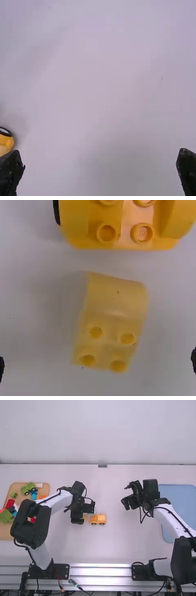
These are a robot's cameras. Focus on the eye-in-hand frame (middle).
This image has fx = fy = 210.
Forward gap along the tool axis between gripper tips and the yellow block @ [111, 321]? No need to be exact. 1cm.
